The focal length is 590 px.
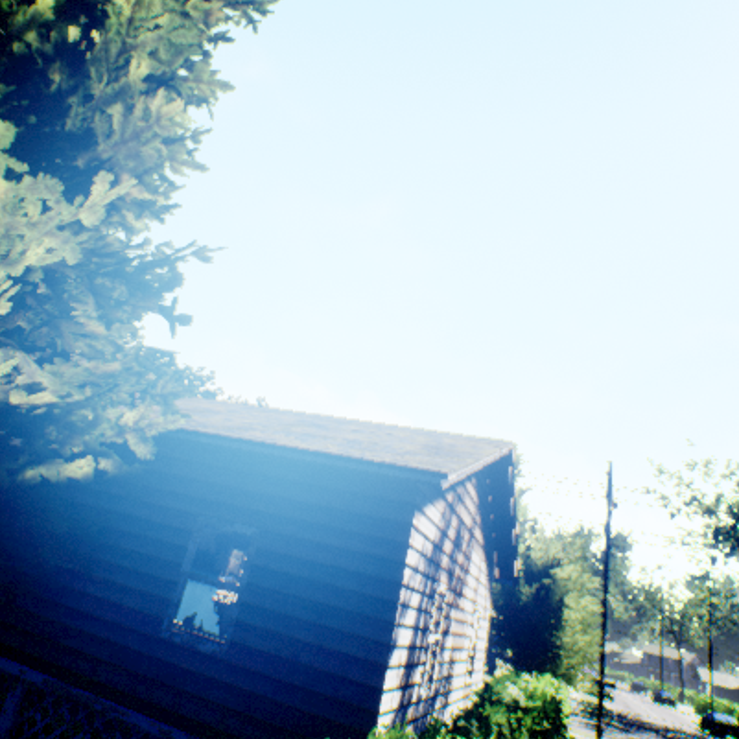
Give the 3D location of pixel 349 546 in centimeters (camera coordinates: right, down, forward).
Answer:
(-28, 228, 798)

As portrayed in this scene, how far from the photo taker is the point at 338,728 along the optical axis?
7.21 metres

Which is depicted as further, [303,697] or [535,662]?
[535,662]

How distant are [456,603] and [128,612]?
5.92m

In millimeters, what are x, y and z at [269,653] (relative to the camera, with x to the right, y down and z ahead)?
(-1269, 3526, 7730)

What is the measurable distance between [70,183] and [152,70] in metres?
1.89

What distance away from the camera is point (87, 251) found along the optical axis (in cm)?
773

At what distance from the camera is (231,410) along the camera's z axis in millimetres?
12426

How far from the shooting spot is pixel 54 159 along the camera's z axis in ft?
28.9

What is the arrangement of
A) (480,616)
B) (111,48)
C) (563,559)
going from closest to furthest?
(111,48), (480,616), (563,559)

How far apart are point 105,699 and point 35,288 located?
546 cm

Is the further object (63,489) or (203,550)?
(203,550)

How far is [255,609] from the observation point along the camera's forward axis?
7.99 metres

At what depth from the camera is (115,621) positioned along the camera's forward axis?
844 centimetres

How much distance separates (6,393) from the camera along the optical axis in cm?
687

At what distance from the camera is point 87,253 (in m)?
7.67

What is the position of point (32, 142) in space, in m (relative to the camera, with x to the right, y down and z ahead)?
(-4.57, -3.07, 7.48)

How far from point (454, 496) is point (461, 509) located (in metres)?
0.93

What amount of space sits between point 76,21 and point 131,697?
8.60 metres

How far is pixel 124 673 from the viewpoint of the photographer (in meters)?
8.13

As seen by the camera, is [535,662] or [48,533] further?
[535,662]

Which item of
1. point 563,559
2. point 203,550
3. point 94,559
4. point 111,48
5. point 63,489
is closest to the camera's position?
point 111,48

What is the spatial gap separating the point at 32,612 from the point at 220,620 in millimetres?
10262
